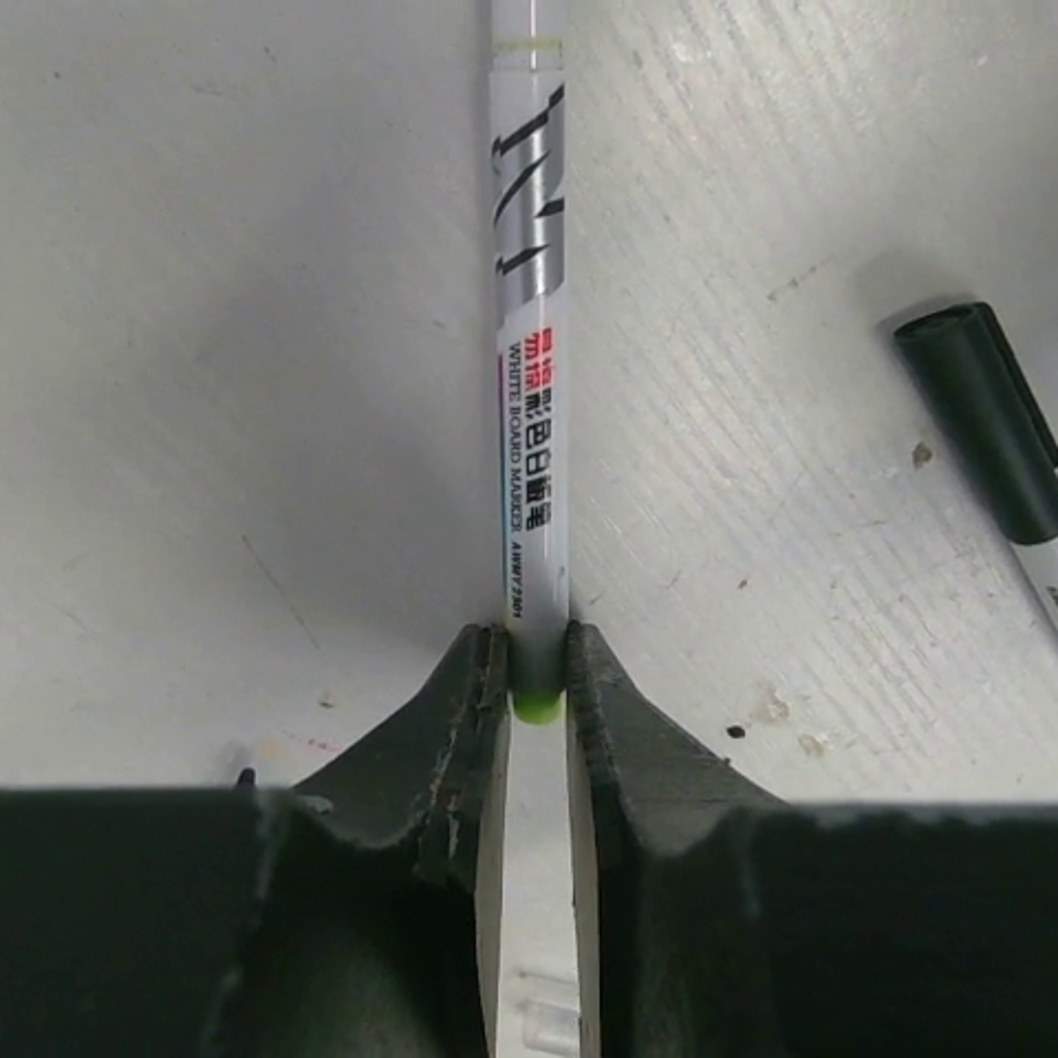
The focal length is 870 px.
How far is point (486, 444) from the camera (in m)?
0.134
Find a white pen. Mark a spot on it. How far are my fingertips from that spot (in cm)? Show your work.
Where the fingertips would meet: at (539, 642), depth: about 14.9 cm
White pen: at (525, 82), depth: about 10.9 cm
Ahead = object depth - fingertip depth = 10.9 - 14.9 = -4.0 cm
Right of the fingertips: about -0.2 cm
Down from the fingertips: about -7.6 cm
Total distance = sqrt(ahead^2 + right^2 + down^2) = sqrt((-4.0)^2 + (-0.2)^2 + (-7.6)^2) = 8.6 cm
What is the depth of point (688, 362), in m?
0.129
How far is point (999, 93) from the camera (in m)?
0.114
